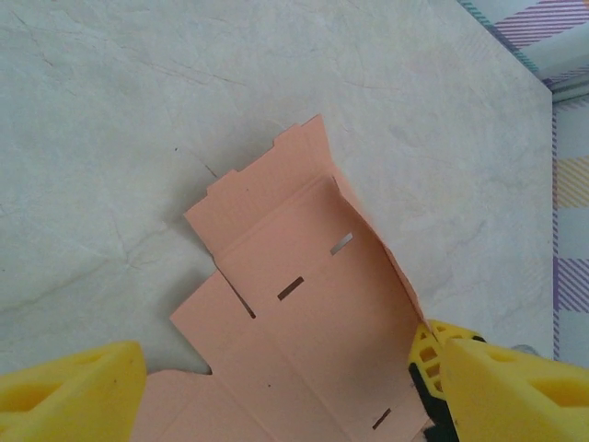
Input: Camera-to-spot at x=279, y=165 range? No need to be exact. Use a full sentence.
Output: Relative to the camera, the spot at x=279, y=165 sits at a depth of 21 centimetres.
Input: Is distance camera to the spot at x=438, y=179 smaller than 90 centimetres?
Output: Yep
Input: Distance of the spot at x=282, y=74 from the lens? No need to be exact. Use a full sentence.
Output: Seen from the camera, the spot at x=282, y=74 lies at a depth of 25 centimetres.
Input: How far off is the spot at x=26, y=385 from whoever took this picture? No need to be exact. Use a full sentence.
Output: Along the camera's viewing axis, the spot at x=26, y=385 is 7 centimetres out.
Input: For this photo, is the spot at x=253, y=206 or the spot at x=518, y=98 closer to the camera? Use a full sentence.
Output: Between the spot at x=253, y=206 and the spot at x=518, y=98, the one closer to the camera is the spot at x=253, y=206.
